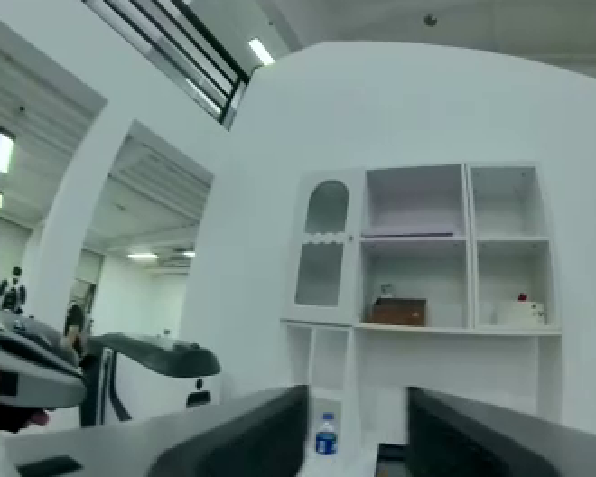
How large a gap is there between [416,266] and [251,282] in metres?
0.938

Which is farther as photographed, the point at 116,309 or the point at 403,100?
the point at 116,309

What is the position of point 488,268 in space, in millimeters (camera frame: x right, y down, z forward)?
(757, 119, 910)

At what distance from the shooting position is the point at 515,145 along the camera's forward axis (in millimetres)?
1016

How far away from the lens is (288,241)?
5.079 feet

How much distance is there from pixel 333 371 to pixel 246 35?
173.61 inches

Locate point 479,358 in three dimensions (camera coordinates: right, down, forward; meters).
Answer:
(0.692, 0.480, 0.850)

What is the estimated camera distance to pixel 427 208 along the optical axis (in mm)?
1105

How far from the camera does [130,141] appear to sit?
206.9 cm

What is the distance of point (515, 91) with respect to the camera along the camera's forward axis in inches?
44.23

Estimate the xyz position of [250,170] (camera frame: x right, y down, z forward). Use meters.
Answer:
(-0.358, -0.493, 2.007)

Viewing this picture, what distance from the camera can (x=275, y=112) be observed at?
84.84 inches

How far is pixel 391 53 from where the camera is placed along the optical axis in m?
1.770

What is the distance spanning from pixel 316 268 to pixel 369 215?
1.034 feet

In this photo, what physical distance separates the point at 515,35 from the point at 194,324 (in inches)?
216.60

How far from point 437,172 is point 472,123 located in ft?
1.766

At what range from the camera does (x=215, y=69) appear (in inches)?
98.70

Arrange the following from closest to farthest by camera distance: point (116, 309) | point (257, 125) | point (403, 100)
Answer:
point (403, 100), point (257, 125), point (116, 309)

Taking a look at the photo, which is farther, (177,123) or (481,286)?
(177,123)

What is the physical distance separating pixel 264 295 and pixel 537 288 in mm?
1306

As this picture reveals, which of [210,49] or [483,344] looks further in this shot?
[210,49]

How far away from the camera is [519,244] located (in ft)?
2.436

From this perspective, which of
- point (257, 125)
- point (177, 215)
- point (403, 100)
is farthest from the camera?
point (177, 215)
